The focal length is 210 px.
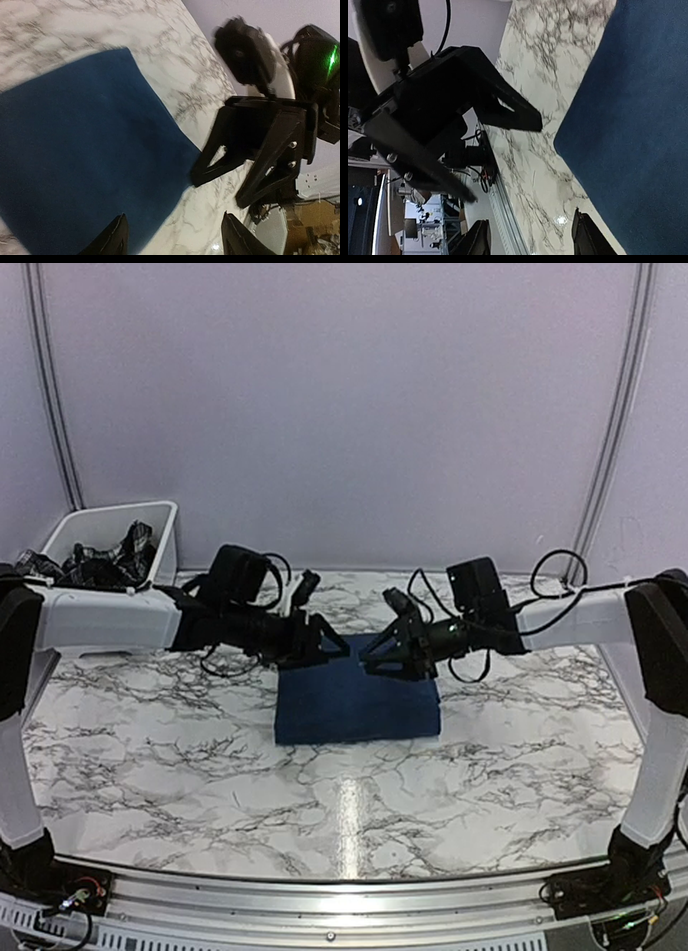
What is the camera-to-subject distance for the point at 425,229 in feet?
9.754

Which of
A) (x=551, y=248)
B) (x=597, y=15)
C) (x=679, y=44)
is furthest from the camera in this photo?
(x=551, y=248)

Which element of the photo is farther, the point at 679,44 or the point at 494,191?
the point at 494,191

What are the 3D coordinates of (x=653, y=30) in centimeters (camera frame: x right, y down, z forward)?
(11.8, -8.4, 14.8)

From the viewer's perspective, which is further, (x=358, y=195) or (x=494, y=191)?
(x=358, y=195)

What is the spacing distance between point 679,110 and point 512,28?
49.6 cm

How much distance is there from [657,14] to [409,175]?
0.789ft

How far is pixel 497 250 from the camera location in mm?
524

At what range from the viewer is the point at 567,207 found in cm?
27.1

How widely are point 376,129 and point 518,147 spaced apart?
0.343m

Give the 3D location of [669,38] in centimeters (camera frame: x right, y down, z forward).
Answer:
(12.5, -7.3, 13.5)

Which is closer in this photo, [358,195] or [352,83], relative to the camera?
[352,83]

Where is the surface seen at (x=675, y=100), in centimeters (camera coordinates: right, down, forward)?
(12.1, -2.0, 13.3)

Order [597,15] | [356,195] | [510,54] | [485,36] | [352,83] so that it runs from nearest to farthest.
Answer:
1. [352,83]
2. [597,15]
3. [510,54]
4. [485,36]
5. [356,195]

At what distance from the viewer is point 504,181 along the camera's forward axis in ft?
1.636

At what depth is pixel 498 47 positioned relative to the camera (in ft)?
2.161

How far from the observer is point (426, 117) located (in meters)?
0.159

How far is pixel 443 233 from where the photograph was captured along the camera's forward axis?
115.13 inches

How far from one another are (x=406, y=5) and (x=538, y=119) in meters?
0.110

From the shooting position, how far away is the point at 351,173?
0.814 metres

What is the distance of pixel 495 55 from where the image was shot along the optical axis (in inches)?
26.36

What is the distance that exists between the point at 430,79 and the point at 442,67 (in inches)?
0.49

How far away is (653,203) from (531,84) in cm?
31.0
